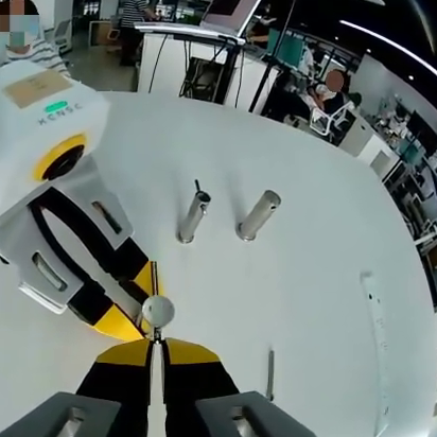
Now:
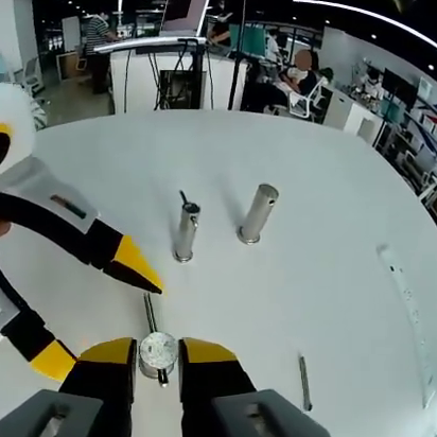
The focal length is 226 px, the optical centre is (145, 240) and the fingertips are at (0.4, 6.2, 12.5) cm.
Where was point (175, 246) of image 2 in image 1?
[179, 227]
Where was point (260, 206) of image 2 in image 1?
[262, 209]
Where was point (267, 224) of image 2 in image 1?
[265, 226]
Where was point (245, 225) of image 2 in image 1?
[245, 222]
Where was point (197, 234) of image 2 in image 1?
[202, 221]
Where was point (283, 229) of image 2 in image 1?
[279, 233]
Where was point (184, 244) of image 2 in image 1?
[188, 227]
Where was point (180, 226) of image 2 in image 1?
[189, 211]
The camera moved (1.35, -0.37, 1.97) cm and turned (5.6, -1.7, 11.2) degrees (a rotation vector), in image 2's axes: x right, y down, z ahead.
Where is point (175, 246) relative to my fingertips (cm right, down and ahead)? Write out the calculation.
Match in image 1: (179, 227)
Lens distortion: small
Corrected for the turn = (179, 227) rotated by (-5.6, 1.7, -11.2) degrees = (185, 242)
Parallax in x = 185 − 175 = 10 px
Pixels from centre = 185 − 145 = 40 px
Depth = (focal length × move right − pixels from centre × move ahead) ÷ parallax = (226 × 1.35 − 40 × 1.97) ÷ 10 = (305.1 − 78.8) ÷ 10 = 226.3 ÷ 10 = 22.6 cm
Right of the camera = (x − centre x) × depth ÷ focal length = (175 − 145) × 22.6 ÷ 226 = 3.0 cm
Down from the camera = (y − centre y) × depth ÷ focal length = (246 − 240) × 22.6 ÷ 226 = 0.6 cm
From the fingertips = (right, down, depth) − fingertips = (3.0, 0.6, 22.6) − (0.4, 6.2, 12.5) = (2.6, -5.6, 10.1) cm
Between the fingers? no
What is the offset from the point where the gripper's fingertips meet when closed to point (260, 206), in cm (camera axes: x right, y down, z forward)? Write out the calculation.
Match in image 1: (262, 209)
Lens distortion: too large to triangulate
Depth ≈ 18.0 cm
Right of the camera ≈ 10.1 cm
Down from the camera ≈ -3.0 cm
From the fingertips = (right, down, depth) − fingertips = (10.1, -3.0, 18.0) − (0.4, 6.2, 12.5) = (9.7, -9.2, 5.5) cm
Between the fingers? no
